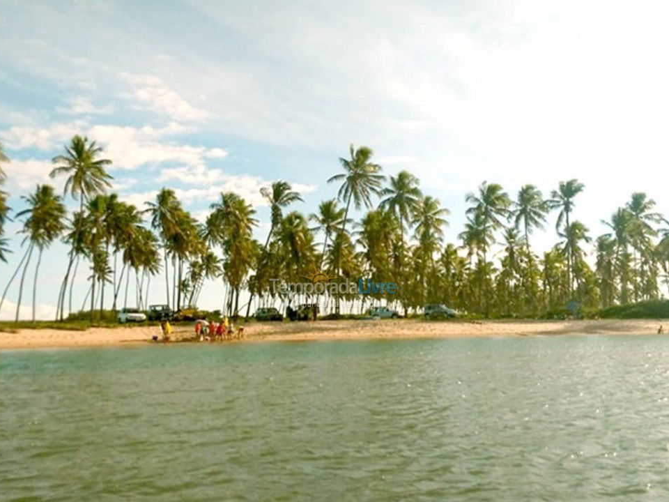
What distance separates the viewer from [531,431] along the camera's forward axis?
554 inches

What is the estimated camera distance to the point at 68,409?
1768 centimetres

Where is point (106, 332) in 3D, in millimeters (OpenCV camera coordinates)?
(-21174, 7564, 56791)

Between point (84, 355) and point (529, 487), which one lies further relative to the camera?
point (84, 355)

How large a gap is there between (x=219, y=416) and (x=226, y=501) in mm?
7507

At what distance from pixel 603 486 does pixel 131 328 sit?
56460 mm

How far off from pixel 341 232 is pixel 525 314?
25.8 meters

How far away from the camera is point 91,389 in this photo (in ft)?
73.0

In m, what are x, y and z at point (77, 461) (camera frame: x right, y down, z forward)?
(-4.88, 3.99, 11.57)

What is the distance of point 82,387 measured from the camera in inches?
899

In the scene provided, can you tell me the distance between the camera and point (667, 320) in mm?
68620

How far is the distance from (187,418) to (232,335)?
3995 cm

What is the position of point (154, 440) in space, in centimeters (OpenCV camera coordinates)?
(-399, 419, 1351)

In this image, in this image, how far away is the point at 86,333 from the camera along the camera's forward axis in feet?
181

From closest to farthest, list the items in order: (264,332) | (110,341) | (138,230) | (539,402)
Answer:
(539,402) → (110,341) → (264,332) → (138,230)

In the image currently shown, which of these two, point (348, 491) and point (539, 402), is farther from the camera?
point (539, 402)

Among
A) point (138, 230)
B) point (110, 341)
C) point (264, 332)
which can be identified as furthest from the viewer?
point (138, 230)

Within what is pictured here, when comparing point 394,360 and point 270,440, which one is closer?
point 270,440

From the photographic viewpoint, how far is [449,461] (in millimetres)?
11289

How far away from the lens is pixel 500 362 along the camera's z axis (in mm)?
31673

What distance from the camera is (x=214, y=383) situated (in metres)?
23.7

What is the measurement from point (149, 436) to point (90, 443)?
1318 mm

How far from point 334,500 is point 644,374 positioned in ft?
67.6
